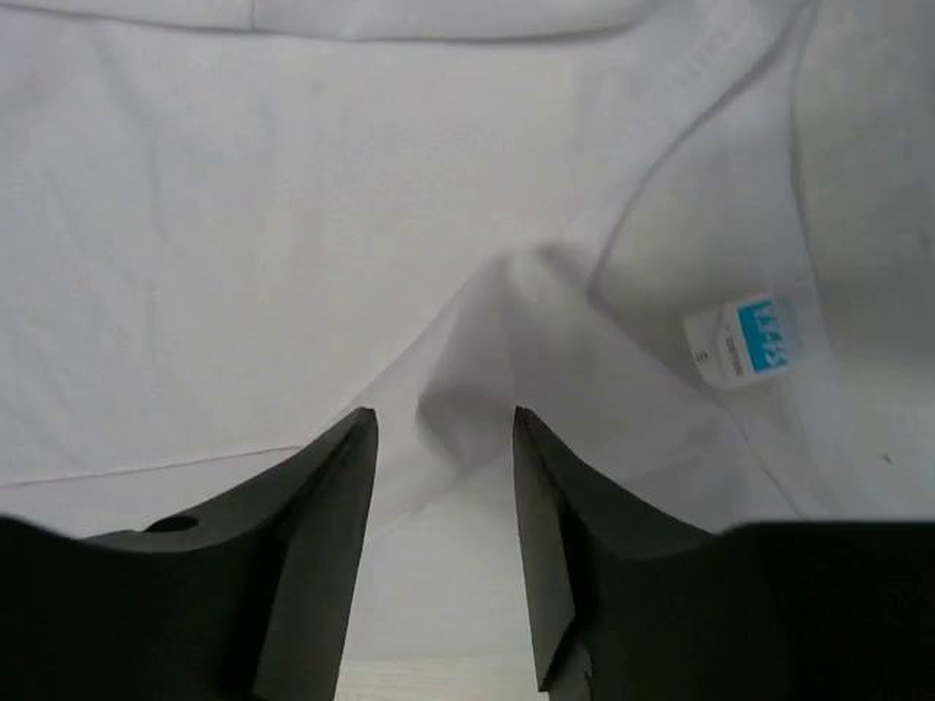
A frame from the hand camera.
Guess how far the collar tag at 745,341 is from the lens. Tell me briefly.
The depth is 17.4 centimetres.
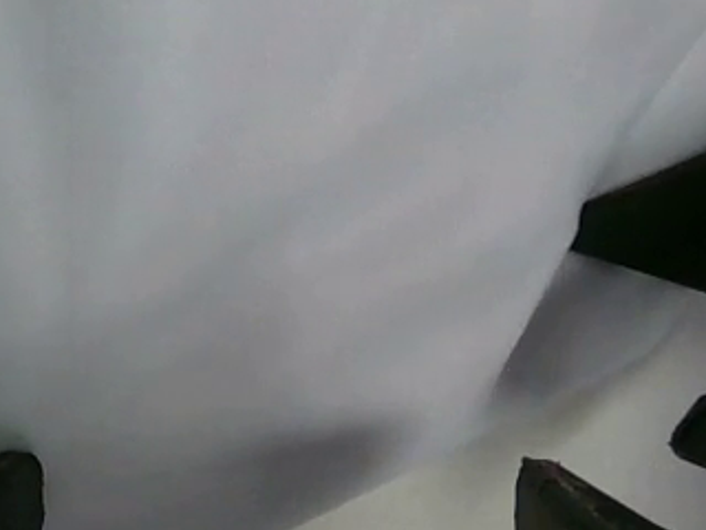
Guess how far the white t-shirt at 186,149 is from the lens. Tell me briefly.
The depth is 15.3 centimetres.
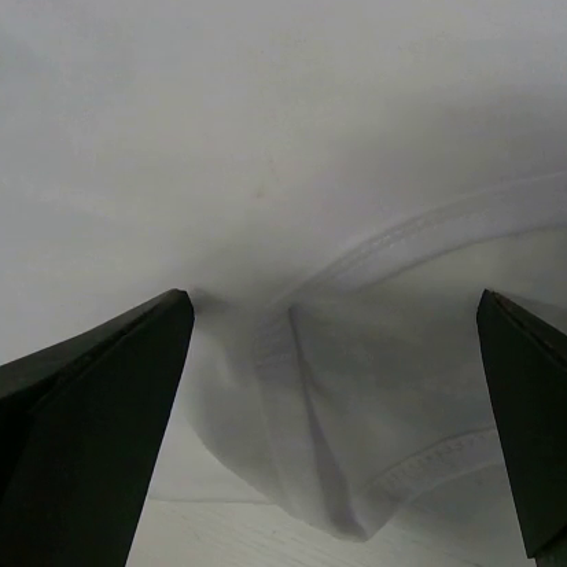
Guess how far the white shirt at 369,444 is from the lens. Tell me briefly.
The depth is 17.4 centimetres.
